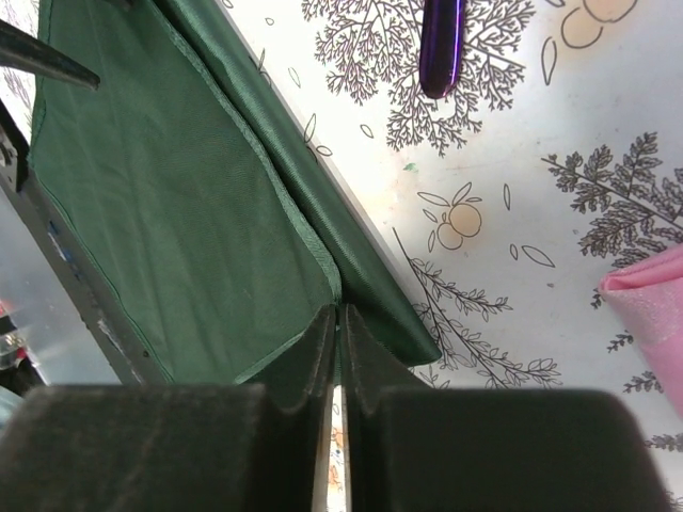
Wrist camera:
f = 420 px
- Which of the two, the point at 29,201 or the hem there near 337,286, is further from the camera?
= point at 29,201
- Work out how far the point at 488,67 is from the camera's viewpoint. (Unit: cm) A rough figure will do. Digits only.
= 10
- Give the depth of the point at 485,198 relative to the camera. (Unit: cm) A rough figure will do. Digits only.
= 12
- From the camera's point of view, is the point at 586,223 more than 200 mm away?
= Nope
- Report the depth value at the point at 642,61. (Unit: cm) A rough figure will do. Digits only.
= 8
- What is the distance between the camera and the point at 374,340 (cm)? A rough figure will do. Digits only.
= 11
